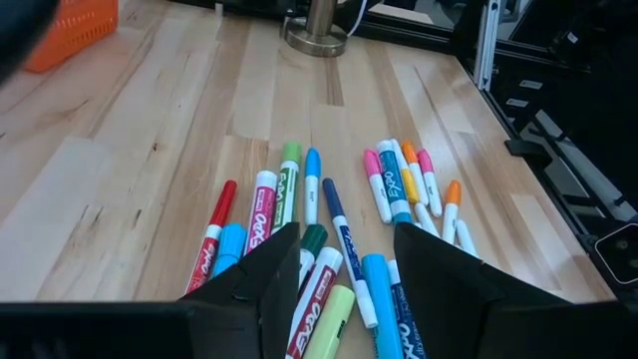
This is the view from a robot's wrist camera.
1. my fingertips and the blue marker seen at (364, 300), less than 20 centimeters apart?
yes
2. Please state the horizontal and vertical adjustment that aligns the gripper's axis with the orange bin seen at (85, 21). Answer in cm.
The alignment correction needed for the orange bin seen at (85, 21) in gripper coordinates is 27.4 centimeters to the left and 10.3 centimeters up.
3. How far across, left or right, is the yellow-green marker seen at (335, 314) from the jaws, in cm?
0.1 centimeters to the left.
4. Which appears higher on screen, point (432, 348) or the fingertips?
In the frame, the fingertips appear higher than point (432, 348).
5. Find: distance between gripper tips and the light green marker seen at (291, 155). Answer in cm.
Estimated at 20.2 centimeters.
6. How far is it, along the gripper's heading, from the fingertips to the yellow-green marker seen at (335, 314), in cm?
7.1 centimeters or so.
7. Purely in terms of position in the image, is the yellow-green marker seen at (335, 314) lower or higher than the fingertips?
The yellow-green marker seen at (335, 314) is lower in the image.
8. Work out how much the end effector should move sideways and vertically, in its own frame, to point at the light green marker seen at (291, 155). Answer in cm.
Shift 3.8 centimeters to the left and 2.4 centimeters down.
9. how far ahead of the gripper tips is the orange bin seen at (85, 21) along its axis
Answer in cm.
29.8 centimeters in the pointing direction.
